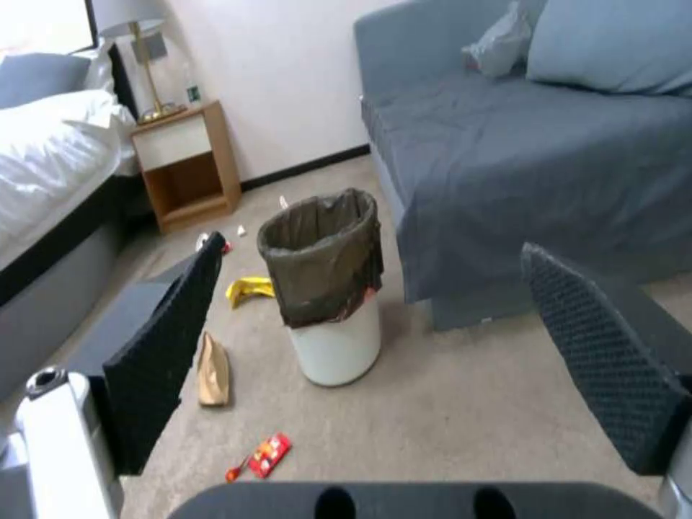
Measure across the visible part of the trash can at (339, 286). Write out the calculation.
Physical span: about 20.8 cm
Endpoints: (280, 307), (382, 272)
Apparent span = sqrt((382 - 280)^2 + (307 - 272)^2) = 108 px
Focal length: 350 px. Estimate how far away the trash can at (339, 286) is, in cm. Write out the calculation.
Depth = focal length * physical span / apparent span = 350 * 20.8 / 108 = 67.4 cm
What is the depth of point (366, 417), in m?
0.663
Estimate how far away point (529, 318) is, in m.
0.759
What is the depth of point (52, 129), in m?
1.279
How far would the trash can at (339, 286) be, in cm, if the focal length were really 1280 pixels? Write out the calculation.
Depth = focal length * physical span / apparent span = 1280 * 20.8 / 108 = 246.5 cm
